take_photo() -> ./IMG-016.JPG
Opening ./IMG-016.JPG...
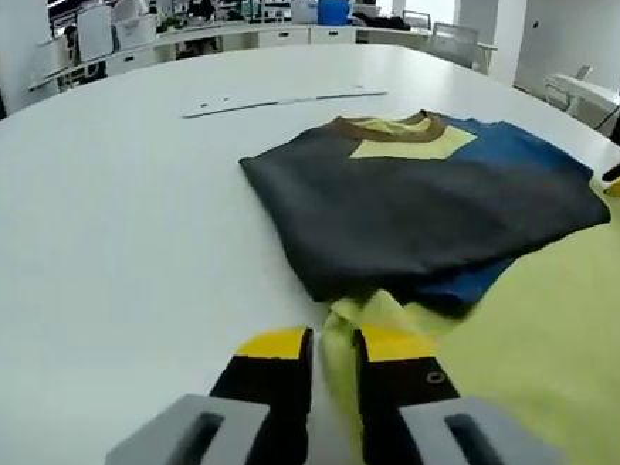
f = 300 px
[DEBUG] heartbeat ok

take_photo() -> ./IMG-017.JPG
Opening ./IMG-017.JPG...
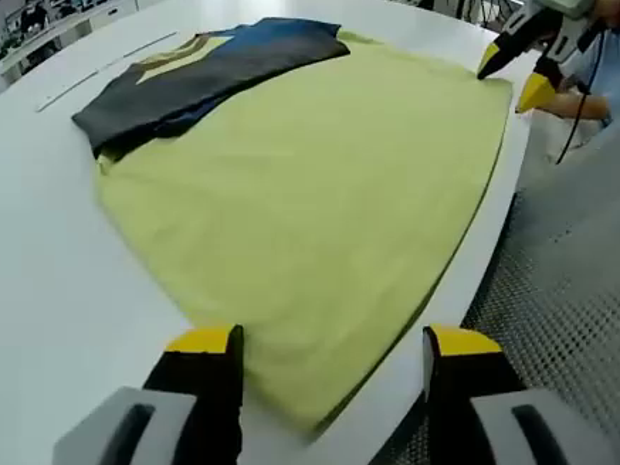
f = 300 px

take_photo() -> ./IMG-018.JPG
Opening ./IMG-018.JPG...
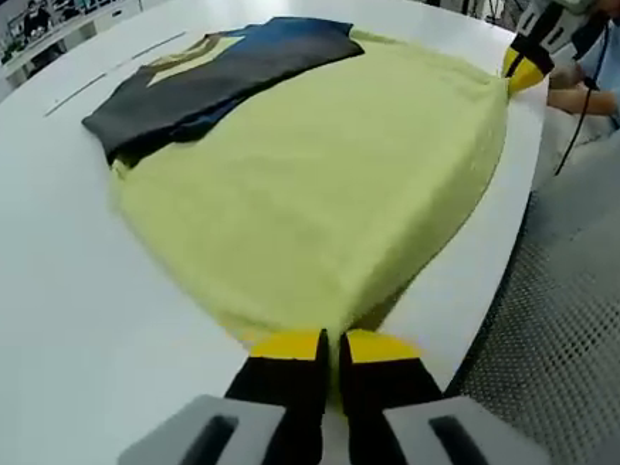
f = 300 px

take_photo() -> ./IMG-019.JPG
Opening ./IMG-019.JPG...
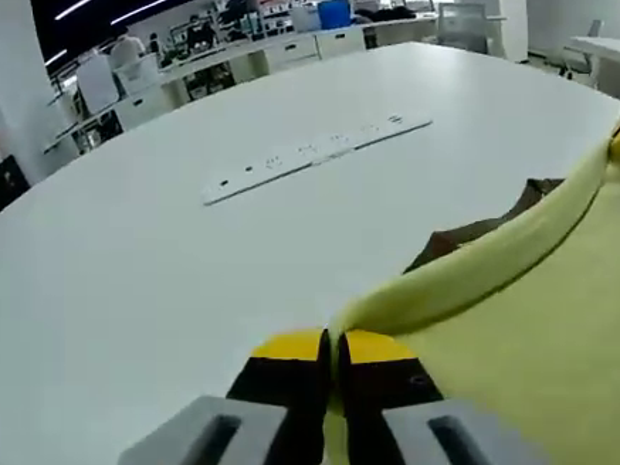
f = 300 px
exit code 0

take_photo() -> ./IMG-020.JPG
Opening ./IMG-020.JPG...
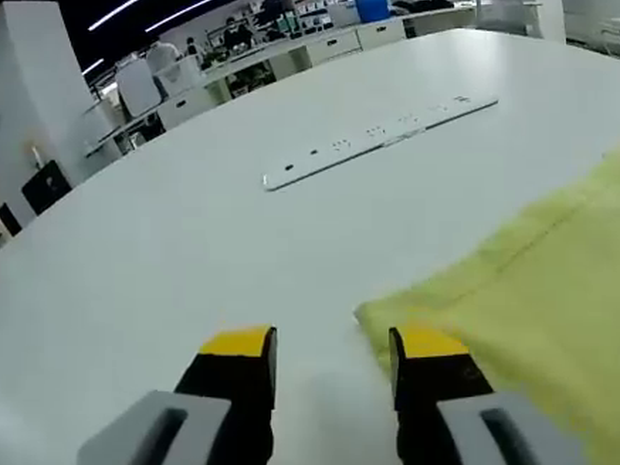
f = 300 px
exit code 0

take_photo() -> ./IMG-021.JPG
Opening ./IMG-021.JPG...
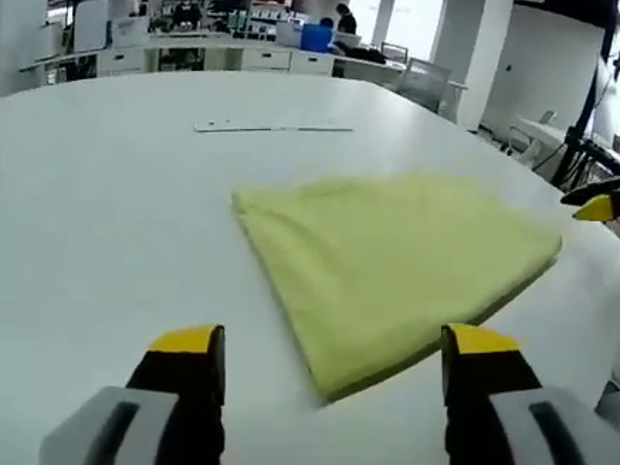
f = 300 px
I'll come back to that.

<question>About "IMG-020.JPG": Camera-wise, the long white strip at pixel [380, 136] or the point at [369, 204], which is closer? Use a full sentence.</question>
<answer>Comparing how far the long white strip at pixel [380, 136] and the point at [369, 204] are from the camera, the nearer is the point at [369, 204].</answer>
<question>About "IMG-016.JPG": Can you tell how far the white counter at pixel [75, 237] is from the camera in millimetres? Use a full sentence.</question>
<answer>Relative to the camera, the white counter at pixel [75, 237] sits at a depth of 173 mm.</answer>
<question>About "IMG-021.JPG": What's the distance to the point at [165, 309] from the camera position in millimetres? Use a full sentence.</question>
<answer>The z-distance from the camera to the point at [165, 309] is 188 mm.</answer>
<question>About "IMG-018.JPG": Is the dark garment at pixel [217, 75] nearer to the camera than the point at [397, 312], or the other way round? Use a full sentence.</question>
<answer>Between the point at [397, 312] and the dark garment at pixel [217, 75], the one that comes first in depth is the point at [397, 312].</answer>
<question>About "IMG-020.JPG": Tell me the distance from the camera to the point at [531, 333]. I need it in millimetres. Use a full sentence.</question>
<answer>Along the camera's viewing axis, the point at [531, 333] is 108 mm out.</answer>
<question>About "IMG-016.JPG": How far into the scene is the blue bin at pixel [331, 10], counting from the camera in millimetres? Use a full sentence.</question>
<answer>The scene depth at the blue bin at pixel [331, 10] is 1922 mm.</answer>
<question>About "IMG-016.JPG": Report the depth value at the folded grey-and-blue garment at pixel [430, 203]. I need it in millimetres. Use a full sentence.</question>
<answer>The camera sees the folded grey-and-blue garment at pixel [430, 203] at a depth of 190 mm.</answer>
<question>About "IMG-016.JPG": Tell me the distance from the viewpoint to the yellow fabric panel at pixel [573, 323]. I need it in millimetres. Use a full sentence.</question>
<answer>The yellow fabric panel at pixel [573, 323] sits 114 mm from the camera.</answer>
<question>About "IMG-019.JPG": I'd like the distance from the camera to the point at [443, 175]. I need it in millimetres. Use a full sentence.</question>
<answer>Relative to the camera, the point at [443, 175] sits at a depth of 255 mm.</answer>
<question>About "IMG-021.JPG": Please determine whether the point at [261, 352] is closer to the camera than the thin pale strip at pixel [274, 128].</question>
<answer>yes</answer>
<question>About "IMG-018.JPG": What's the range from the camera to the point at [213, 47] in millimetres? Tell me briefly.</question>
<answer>The scene depth at the point at [213, 47] is 341 mm.</answer>
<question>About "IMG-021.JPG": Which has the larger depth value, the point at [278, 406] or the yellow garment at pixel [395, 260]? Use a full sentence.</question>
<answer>Comparing how far the point at [278, 406] and the yellow garment at pixel [395, 260] are from the camera, the farther is the yellow garment at pixel [395, 260].</answer>
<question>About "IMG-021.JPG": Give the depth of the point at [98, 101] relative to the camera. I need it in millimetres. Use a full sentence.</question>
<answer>Judging by eye, the point at [98, 101] is 532 mm from the camera.</answer>
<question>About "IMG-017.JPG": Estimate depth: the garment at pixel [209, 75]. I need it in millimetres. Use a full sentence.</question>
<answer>Judging by eye, the garment at pixel [209, 75] is 270 mm from the camera.</answer>
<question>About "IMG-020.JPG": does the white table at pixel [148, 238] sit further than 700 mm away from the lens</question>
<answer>no</answer>
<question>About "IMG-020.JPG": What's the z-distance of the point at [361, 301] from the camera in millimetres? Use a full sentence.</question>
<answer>The point at [361, 301] has a depth from the camera of 168 mm.</answer>
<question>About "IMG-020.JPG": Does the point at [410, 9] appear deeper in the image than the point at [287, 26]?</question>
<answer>no</answer>
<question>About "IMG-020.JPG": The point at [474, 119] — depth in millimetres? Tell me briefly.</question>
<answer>The depth of the point at [474, 119] is 278 mm.</answer>
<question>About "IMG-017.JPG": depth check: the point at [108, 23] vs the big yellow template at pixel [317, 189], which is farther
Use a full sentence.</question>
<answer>When the point at [108, 23] and the big yellow template at pixel [317, 189] are compared by camera distance, the farther is the point at [108, 23].</answer>
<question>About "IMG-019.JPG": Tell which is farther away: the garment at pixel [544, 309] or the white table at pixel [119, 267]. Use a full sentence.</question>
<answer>Checking the garment at pixel [544, 309] against the white table at pixel [119, 267], the farther from the camera turns out to be the white table.</answer>
